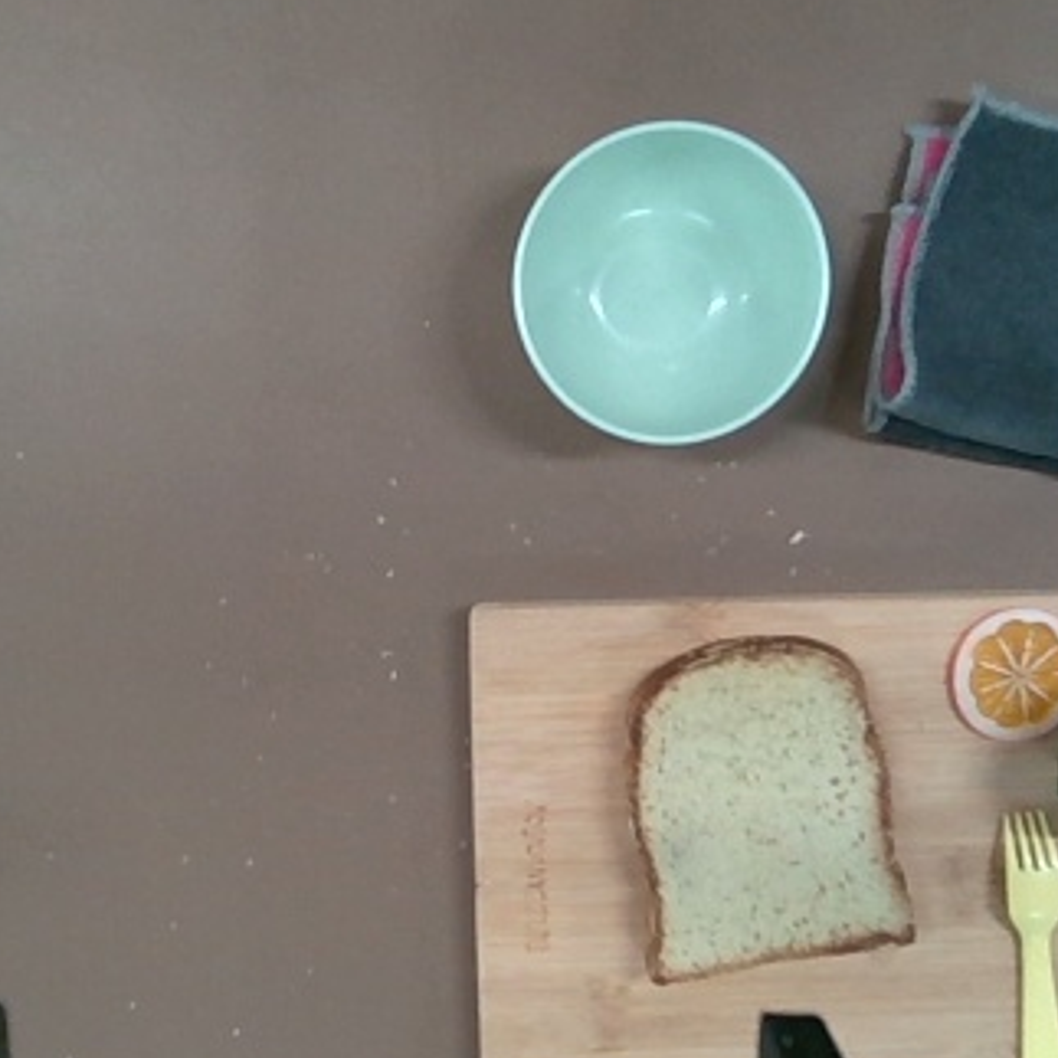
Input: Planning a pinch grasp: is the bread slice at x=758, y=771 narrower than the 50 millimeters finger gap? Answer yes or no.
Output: no
